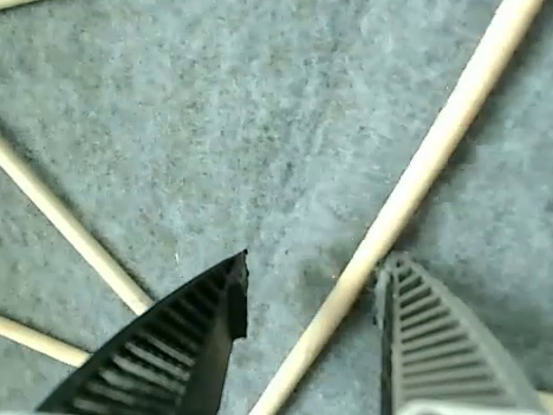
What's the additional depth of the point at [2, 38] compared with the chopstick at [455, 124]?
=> ~61 mm
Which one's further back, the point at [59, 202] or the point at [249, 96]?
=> the point at [59, 202]
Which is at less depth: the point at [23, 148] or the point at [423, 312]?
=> the point at [423, 312]
